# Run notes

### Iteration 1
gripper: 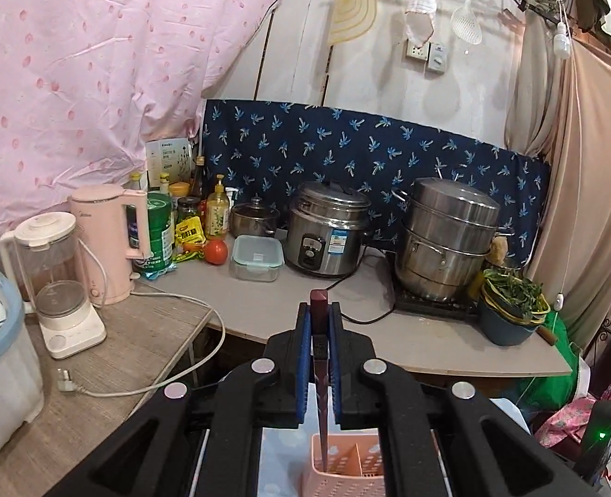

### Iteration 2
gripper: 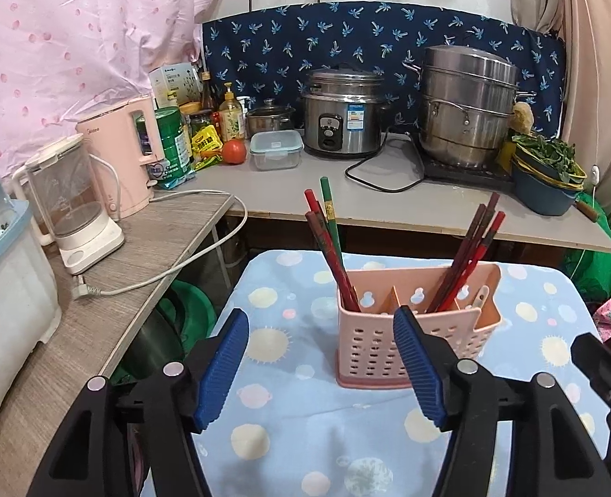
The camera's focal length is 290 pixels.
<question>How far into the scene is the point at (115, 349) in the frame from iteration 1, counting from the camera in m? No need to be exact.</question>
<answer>Roughly 0.43 m.</answer>
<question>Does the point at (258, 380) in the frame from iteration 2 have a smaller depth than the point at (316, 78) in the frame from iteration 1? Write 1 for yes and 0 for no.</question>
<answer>1</answer>
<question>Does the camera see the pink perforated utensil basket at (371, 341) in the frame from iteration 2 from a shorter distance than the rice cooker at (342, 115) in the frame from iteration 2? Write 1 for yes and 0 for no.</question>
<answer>1</answer>
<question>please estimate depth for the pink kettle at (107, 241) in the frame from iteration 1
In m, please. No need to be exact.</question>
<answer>Roughly 0.50 m.</answer>
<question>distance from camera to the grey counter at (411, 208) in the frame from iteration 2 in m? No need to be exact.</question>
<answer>Roughly 0.59 m.</answer>
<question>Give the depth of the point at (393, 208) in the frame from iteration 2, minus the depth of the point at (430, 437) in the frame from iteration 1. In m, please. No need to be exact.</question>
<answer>0.55 m.</answer>
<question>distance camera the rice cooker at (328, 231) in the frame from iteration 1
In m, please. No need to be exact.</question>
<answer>Roughly 0.82 m.</answer>
